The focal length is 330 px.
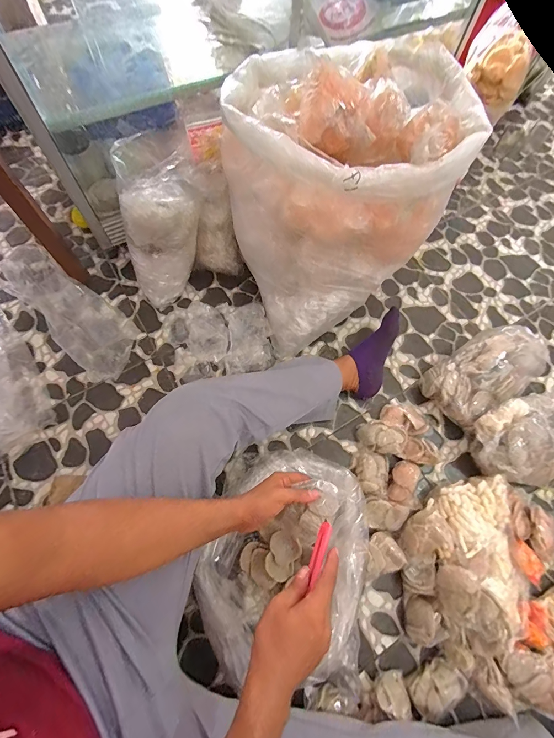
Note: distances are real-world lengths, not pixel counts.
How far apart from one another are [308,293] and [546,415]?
605 millimetres

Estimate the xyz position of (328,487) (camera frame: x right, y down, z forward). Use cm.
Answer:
(8.1, 18.8, 52.0)

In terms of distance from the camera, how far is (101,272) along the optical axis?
0.94 metres

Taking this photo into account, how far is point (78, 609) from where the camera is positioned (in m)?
0.39

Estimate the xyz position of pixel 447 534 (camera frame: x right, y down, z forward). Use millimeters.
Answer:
(345, 335, 663)

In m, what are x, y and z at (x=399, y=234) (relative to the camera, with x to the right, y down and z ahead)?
(0.250, -0.274, 0.667)

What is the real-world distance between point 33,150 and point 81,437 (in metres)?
1.03

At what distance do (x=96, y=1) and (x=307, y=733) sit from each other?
101.17 inches

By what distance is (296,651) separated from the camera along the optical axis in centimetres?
36.2

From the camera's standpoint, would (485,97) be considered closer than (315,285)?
No

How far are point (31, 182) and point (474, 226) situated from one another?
1427 mm

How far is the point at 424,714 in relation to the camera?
23.02 inches

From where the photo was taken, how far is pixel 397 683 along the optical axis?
0.61 m

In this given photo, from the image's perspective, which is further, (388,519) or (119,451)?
(388,519)

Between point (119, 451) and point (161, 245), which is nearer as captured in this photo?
point (119, 451)

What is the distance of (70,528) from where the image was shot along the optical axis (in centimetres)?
34.5

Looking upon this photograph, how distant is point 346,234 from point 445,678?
85.1 cm

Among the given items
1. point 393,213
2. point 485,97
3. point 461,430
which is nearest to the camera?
point 393,213

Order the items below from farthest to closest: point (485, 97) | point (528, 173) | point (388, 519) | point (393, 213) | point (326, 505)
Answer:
point (528, 173) > point (485, 97) > point (388, 519) > point (393, 213) > point (326, 505)

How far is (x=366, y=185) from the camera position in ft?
1.78

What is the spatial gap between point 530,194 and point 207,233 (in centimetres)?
112.2

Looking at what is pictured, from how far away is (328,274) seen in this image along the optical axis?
742 mm

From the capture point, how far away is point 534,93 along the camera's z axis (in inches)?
51.77
